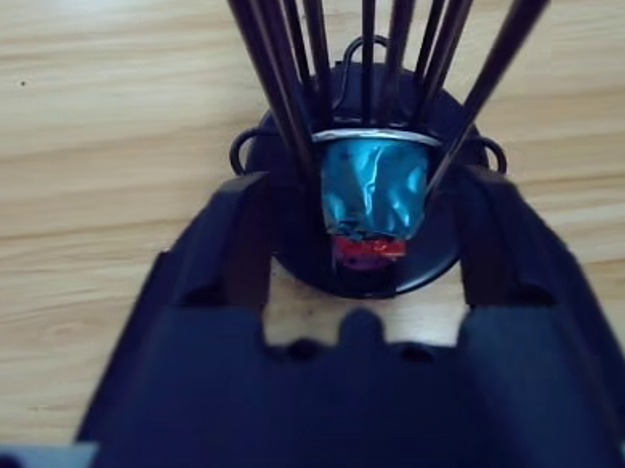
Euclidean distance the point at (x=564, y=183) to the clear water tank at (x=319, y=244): Not in the image
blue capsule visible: Yes
